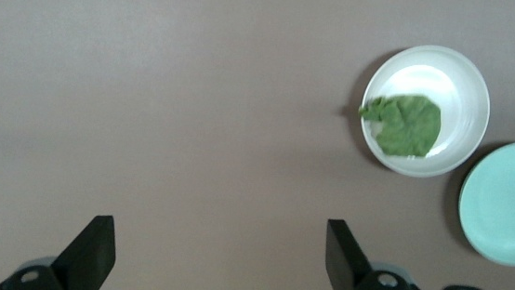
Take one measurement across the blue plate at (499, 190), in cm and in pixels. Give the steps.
Physical size ≈ 18.7 cm
Opposite edges: (498, 149), (498, 262)
Size in pixels = 262 − 149 = 113 px
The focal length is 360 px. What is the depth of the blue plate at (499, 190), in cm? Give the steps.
Depth = focal length × physical size ÷ size in pixels = 360 × 18.7 ÷ 113 = 59.6 cm
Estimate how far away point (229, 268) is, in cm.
58.5
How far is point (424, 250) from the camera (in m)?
0.59
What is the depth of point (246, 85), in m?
0.56
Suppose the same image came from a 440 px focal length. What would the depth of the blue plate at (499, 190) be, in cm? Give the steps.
Depth = focal length × physical size ÷ size in pixels = 440 × 18.7 ÷ 113 = 72.8 cm
